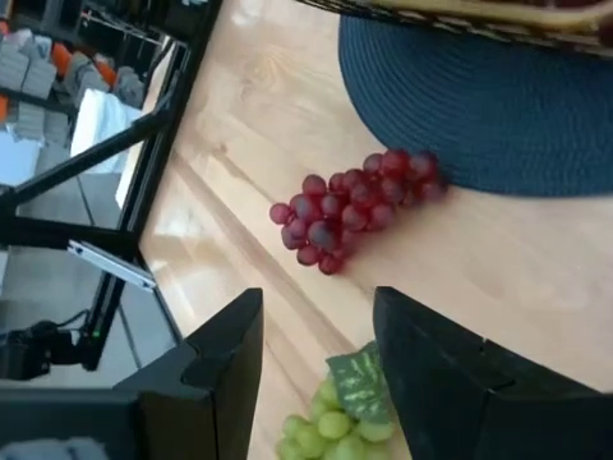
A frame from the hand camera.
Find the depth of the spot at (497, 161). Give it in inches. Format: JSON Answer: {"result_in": 10.2}
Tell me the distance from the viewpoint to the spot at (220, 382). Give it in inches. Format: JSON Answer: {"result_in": 2.3}
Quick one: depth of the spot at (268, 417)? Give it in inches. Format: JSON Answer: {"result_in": 15.1}
